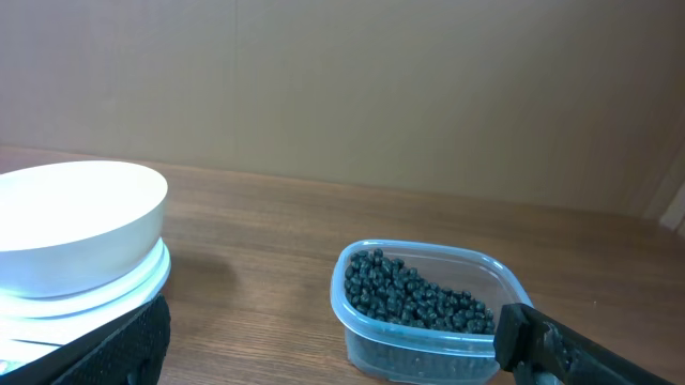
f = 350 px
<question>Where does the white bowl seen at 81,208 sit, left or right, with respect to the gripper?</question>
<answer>left</answer>
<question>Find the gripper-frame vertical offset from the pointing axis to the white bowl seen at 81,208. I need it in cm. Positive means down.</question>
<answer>9.8</answer>
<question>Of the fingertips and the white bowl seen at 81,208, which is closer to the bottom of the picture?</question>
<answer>the fingertips</answer>
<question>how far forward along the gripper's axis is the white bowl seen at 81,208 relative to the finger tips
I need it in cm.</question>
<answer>25.6</answer>
